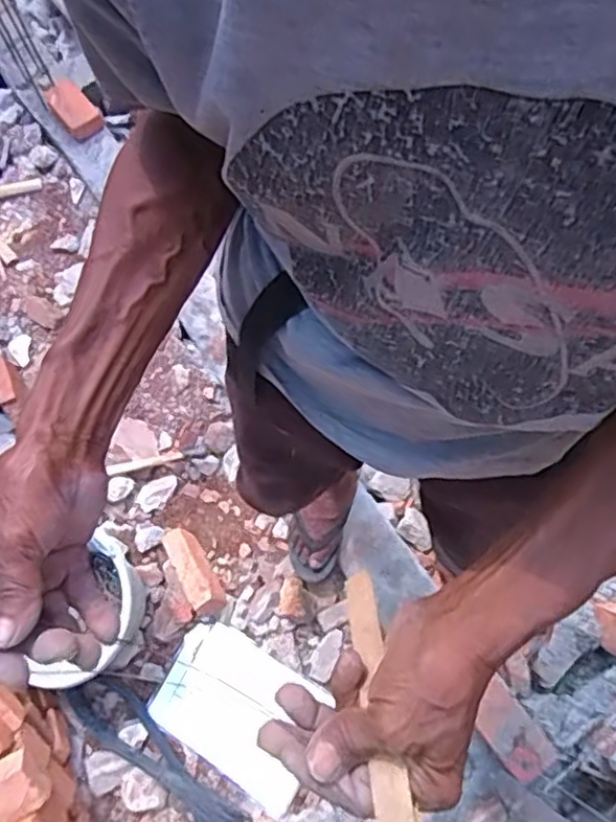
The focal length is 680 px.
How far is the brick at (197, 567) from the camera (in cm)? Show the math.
Endpoints: (171, 529), (212, 614)
True size ≈ 18.8 cm
Size in the image = √((212 - 171)² + (614 - 529)²) = 94 px
Distance = focal length × true size / size in the image = 680 × 18.8 / 94 = 136.0 cm
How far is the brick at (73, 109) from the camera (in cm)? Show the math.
Endpoints: (50, 85), (96, 134)
True size ≈ 16.7 cm
Size in the image = √((96 - 50)² + (134 - 85)²) = 67 px
Distance = focal length × true size / size in the image = 680 × 16.7 / 67 = 169.5 cm
